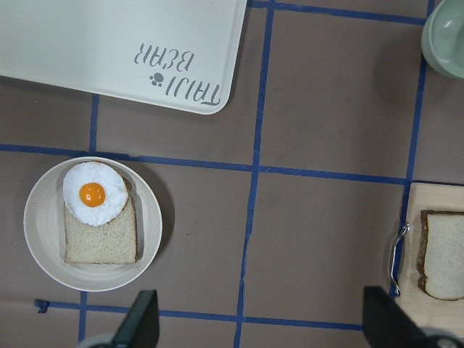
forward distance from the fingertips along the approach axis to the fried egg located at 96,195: 12.6in
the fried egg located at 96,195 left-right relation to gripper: Left
